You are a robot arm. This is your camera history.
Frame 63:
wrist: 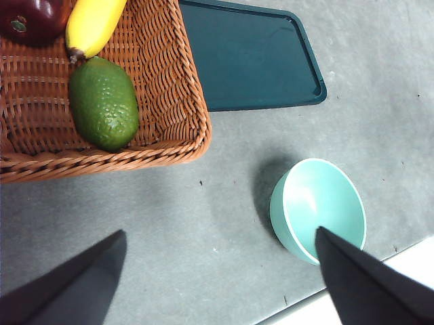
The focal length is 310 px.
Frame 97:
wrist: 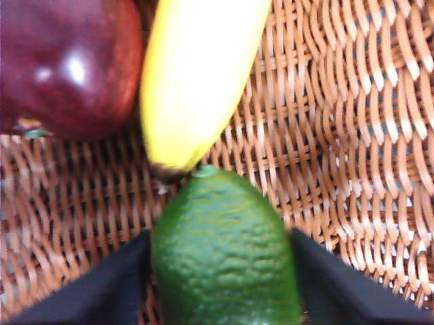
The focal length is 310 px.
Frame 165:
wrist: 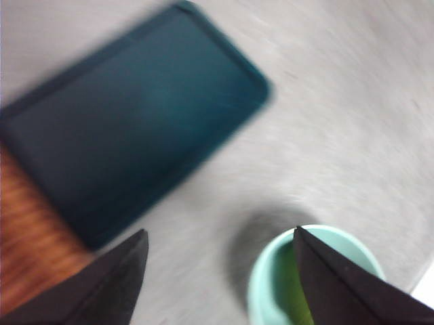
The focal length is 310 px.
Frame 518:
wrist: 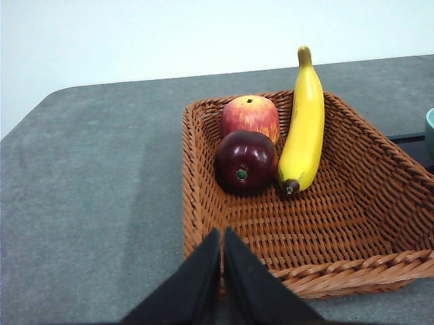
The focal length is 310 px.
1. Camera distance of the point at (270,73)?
Around 69.6 cm.
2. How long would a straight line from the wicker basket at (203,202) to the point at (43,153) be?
30.9 cm or so.
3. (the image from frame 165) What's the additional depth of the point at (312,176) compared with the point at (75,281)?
It's 25.7 cm deeper.
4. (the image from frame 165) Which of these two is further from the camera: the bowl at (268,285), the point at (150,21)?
The point at (150,21) is the more distant one.
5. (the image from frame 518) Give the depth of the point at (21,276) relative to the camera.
It's about 25.8 cm away.
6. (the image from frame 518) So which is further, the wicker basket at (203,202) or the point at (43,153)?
The point at (43,153) lies farther out.
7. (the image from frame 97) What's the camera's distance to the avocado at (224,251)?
It's 8.9 cm away.
